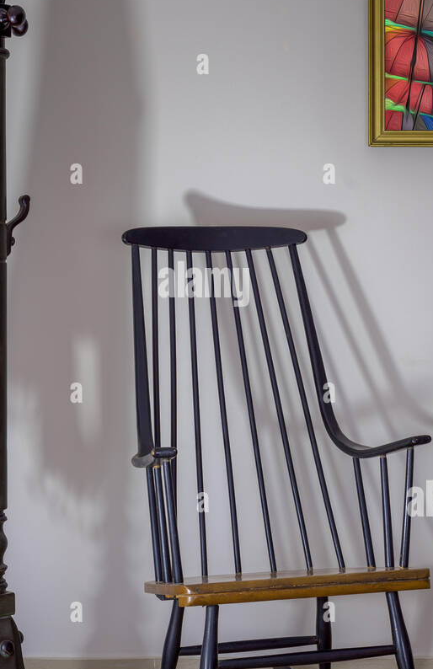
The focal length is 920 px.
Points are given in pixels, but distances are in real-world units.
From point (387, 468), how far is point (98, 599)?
0.83m

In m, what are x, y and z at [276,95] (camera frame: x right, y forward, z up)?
(0.16, 2.42, 0.63)

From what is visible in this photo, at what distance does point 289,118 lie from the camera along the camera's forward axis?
2422mm

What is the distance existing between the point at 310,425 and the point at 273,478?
31cm

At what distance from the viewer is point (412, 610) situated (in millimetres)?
2418

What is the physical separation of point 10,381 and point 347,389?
34.9 inches

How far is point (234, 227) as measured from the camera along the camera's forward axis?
223cm

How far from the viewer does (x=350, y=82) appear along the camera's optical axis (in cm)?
242

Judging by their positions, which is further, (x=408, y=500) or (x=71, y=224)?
(x=71, y=224)

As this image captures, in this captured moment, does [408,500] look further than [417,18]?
No

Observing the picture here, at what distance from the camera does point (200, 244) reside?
2.22m

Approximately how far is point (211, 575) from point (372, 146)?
120 cm

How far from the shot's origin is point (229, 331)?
2.43 m

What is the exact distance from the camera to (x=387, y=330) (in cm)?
244

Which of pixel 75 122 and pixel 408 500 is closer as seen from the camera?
pixel 408 500

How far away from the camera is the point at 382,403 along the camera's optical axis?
2440mm

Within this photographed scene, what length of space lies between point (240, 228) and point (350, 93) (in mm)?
515

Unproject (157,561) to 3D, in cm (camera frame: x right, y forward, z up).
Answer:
(-12, 190, -47)

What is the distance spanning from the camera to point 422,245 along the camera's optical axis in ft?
7.99

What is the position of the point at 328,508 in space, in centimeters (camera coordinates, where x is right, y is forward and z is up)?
(26, 212, -40)

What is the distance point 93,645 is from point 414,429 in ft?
3.33
